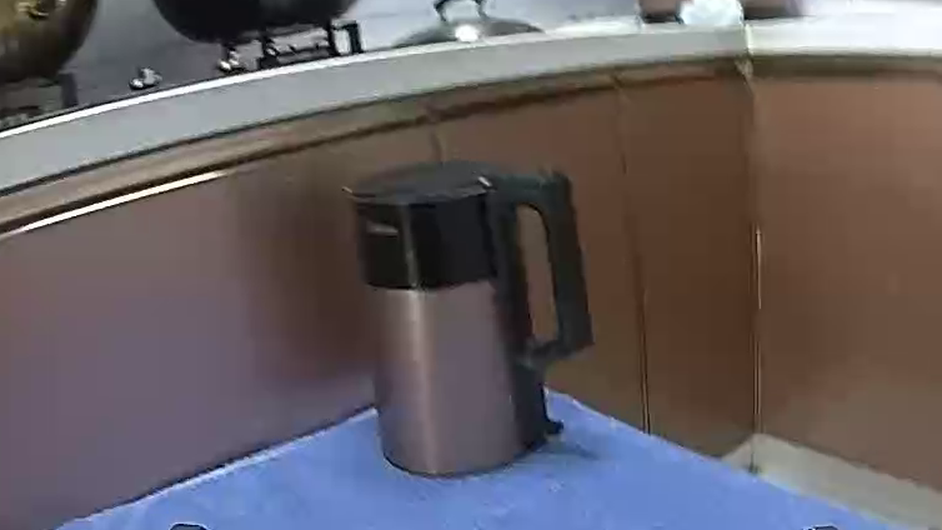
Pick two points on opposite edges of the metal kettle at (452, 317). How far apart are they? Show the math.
Actual size ≈ 17.3 cm
Endpoints: (373, 327), (588, 302)
Apparent size = √((588 - 373)² + (327 - 302)²) = 216 px
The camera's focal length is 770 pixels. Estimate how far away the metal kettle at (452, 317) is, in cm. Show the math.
Distance = focal length · actual size / apparent size = 770 · 17.3 / 216 = 61.7 cm
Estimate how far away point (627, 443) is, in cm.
64.6
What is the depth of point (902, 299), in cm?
103.8
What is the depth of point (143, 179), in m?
0.596
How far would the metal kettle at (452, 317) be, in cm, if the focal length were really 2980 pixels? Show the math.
Distance = focal length · actual size / apparent size = 2980 · 17.3 / 216 = 238.7 cm
